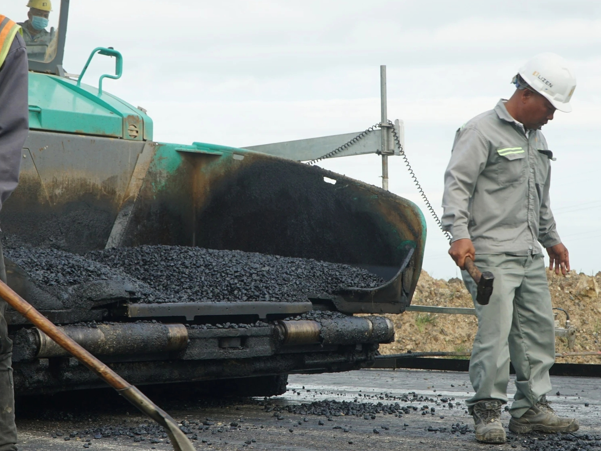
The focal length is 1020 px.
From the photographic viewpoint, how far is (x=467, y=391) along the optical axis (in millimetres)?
7870

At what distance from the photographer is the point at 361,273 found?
7.00 meters

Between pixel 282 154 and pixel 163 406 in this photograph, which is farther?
pixel 282 154

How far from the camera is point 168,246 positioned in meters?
6.81

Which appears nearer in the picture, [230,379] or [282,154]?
[230,379]

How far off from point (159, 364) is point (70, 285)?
2.31ft

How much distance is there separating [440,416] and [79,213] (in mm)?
2567

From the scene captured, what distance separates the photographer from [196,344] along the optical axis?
570 centimetres

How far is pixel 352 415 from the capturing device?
6.05 m

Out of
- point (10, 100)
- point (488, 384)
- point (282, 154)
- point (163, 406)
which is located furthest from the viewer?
point (282, 154)

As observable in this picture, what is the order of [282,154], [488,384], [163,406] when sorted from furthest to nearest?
[282,154] > [163,406] > [488,384]

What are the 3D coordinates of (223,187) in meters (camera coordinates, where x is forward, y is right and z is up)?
(7.25, -0.55, 0.27)

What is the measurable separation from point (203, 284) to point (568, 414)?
2362 mm

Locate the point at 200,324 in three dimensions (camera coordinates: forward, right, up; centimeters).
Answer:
(589, -58, -57)

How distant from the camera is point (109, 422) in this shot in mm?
5554

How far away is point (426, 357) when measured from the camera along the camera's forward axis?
34.0 ft

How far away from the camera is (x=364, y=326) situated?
659 cm

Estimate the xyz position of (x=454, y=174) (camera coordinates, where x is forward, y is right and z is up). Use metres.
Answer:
(5.26, 0.79, 0.26)

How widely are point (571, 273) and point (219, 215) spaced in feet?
25.6

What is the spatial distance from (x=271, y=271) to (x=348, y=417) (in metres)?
1.13

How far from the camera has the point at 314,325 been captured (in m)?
6.24

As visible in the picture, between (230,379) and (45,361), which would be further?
(230,379)

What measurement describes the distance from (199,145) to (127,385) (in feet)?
12.5
